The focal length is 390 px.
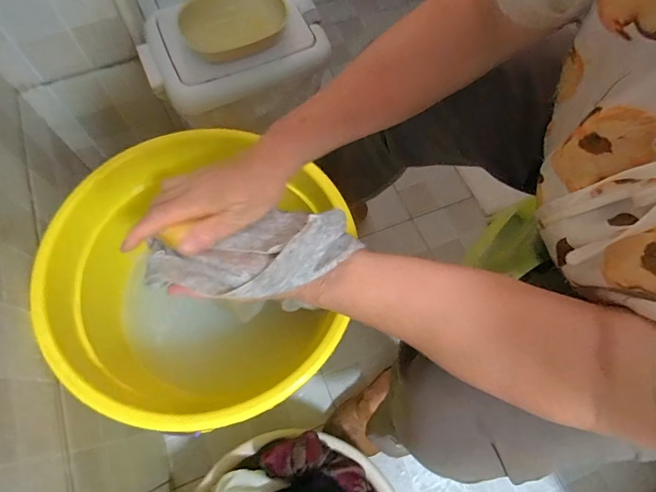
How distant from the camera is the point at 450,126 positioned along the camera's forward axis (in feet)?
1.499

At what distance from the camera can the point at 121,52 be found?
580 mm

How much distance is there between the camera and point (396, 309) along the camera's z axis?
0.963 feet

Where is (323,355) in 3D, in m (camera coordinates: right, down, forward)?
(-0.006, 0.114, 0.414)

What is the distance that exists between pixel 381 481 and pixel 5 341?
1.630ft

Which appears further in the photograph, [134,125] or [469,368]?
[134,125]

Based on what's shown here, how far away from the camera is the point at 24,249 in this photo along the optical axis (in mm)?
438

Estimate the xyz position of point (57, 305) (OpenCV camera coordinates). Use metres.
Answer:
(-0.309, 0.068, 0.427)

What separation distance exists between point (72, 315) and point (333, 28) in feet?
3.083

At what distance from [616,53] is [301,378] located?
36.2 centimetres

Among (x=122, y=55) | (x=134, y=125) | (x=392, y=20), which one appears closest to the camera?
(x=122, y=55)

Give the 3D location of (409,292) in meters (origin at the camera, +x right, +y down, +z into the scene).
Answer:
(0.059, 0.034, 0.295)

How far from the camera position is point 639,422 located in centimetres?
23.3

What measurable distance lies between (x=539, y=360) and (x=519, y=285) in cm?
5.7

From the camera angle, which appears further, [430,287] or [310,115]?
[310,115]

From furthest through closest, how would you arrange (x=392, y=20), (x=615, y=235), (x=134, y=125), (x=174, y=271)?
(x=392, y=20)
(x=134, y=125)
(x=174, y=271)
(x=615, y=235)

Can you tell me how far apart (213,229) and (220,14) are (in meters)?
0.385

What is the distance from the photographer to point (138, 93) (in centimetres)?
65.5

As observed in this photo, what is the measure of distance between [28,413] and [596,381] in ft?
1.538

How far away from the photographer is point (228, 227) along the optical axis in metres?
0.325

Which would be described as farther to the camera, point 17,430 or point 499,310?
point 17,430

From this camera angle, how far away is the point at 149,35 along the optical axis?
559 mm

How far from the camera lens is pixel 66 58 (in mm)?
555
